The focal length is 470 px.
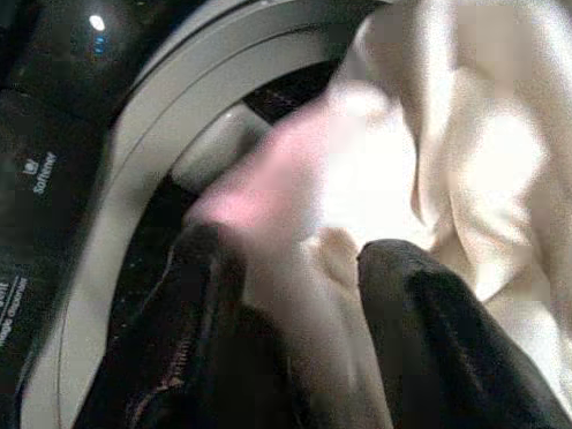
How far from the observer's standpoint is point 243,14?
0.359 metres

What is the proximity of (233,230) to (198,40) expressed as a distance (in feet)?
1.035

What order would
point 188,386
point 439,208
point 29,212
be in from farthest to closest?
1. point 29,212
2. point 439,208
3. point 188,386

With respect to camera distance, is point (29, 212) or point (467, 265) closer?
point (467, 265)

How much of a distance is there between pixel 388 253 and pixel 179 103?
0.362 metres

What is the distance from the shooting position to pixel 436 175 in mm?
133

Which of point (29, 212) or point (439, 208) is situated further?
point (29, 212)

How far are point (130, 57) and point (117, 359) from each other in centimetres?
32.5

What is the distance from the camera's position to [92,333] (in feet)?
1.360

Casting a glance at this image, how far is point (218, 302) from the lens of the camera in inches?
2.85

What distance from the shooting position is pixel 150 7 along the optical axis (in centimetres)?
32.6

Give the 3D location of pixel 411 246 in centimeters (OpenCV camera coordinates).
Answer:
(2.4, 0.6, 9.3)

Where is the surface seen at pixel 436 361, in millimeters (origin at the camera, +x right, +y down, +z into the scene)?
(21, 21, 68)

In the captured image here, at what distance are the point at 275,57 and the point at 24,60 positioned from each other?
0.192 m

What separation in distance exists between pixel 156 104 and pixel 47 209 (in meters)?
0.136

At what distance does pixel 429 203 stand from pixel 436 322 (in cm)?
7.1

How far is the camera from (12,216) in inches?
11.74

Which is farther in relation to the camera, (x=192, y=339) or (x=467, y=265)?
(x=467, y=265)

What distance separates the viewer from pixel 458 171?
130 millimetres

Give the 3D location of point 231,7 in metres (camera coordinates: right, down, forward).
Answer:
(-0.042, -0.158, 0.354)

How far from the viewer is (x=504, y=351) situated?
6.6 cm

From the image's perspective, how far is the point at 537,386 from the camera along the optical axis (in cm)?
6.3

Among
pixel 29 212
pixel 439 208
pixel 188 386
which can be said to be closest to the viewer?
pixel 188 386
